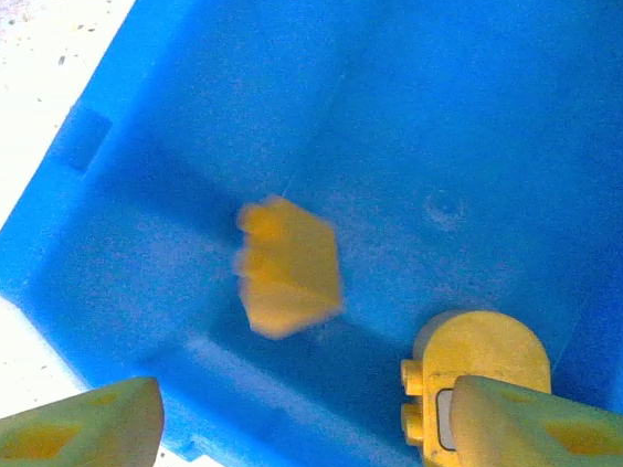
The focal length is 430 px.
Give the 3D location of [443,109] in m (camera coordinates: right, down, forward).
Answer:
(0.054, -0.051, 0.179)

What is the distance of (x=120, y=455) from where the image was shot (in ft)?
0.234

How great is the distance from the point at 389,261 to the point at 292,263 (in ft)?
0.132

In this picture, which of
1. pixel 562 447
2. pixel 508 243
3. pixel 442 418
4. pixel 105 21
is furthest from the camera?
pixel 105 21

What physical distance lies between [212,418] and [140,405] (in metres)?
0.065

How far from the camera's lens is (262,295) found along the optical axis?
155mm

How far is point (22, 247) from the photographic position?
77 millimetres

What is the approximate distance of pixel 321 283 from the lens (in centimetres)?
16.5

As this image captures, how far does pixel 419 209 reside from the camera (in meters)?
0.174

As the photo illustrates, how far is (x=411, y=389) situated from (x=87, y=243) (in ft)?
0.353

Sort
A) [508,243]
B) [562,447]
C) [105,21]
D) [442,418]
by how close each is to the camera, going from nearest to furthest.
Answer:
1. [562,447]
2. [442,418]
3. [508,243]
4. [105,21]

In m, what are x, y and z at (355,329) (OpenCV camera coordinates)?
(0.017, 0.038, 0.171)

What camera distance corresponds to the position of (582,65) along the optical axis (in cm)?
17.4

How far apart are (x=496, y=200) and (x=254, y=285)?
0.100m

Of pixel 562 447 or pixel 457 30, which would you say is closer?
pixel 562 447

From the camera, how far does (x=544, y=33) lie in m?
0.177

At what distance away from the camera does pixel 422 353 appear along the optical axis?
0.470 ft

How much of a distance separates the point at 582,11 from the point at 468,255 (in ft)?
0.354

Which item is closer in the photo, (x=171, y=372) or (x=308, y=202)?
(x=171, y=372)

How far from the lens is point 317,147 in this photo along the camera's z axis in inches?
7.13

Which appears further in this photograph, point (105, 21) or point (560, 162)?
point (105, 21)

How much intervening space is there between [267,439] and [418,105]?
0.140m

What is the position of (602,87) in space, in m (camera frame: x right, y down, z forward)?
(0.114, -0.057, 0.172)
